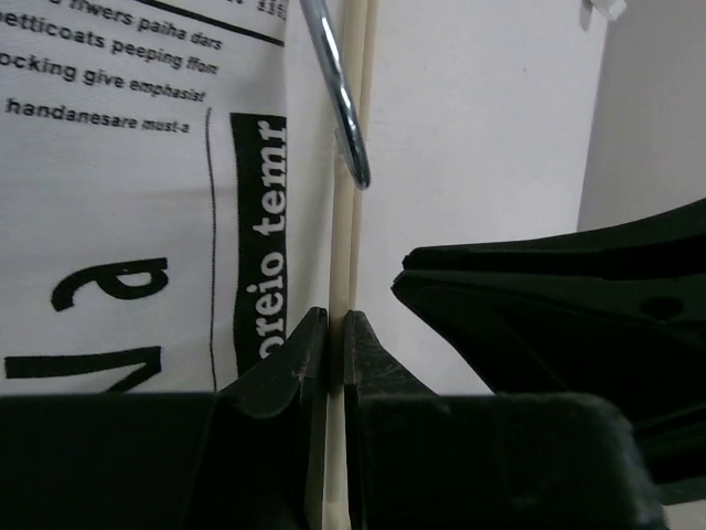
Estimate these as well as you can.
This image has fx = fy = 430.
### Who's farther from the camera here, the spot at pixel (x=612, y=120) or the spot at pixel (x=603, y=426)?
The spot at pixel (x=612, y=120).

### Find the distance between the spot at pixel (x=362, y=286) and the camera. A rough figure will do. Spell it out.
Nine inches.

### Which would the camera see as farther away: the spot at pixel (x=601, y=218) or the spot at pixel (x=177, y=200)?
The spot at pixel (x=601, y=218).

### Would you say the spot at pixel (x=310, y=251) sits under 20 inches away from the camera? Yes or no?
Yes.

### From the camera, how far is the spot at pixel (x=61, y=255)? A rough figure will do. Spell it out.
Four inches.

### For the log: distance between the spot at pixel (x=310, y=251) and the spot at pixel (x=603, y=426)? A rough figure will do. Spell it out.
Seven inches.

